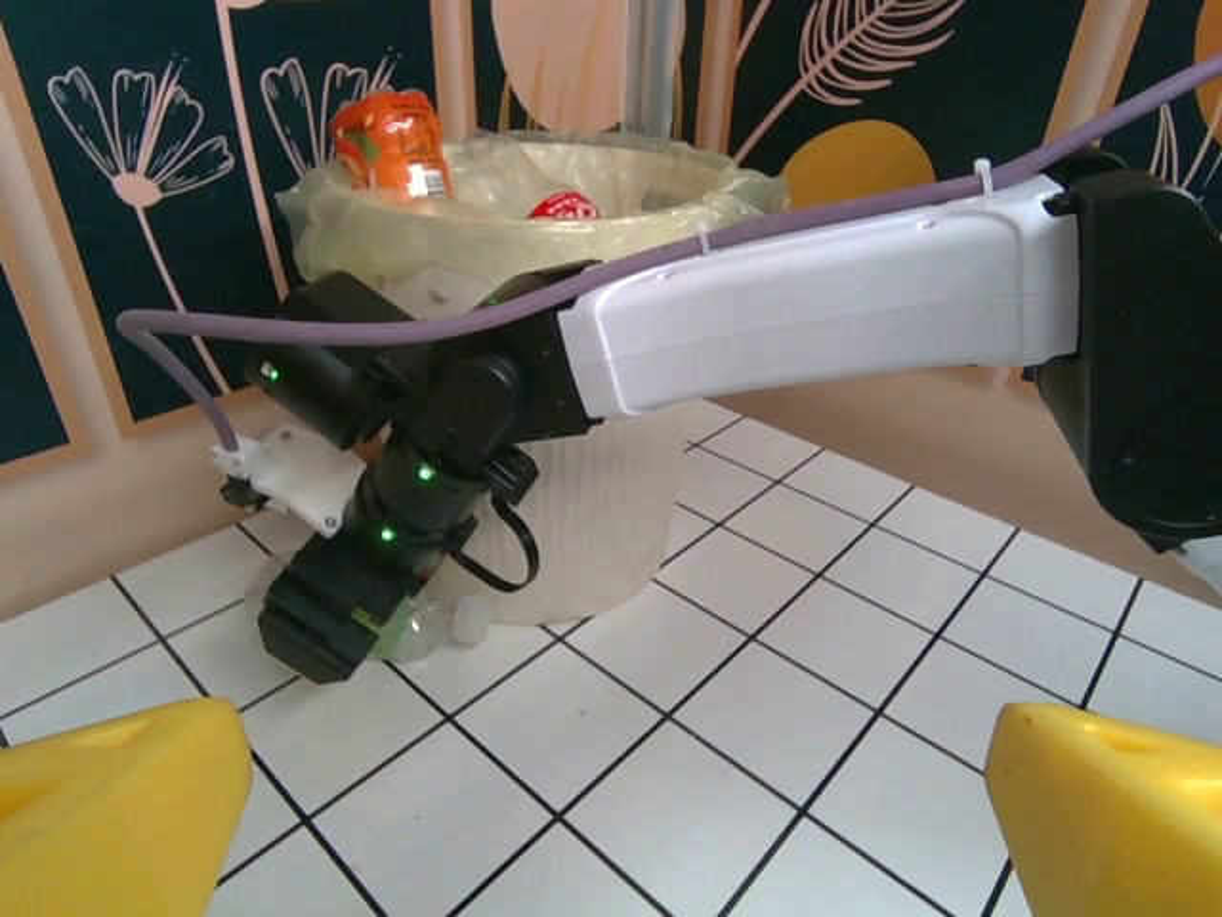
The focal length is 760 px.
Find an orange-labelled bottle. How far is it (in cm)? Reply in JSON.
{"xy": [388, 134], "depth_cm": 42.8}
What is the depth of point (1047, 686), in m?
0.524
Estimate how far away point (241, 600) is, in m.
0.569
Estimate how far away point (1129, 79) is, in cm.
57.5
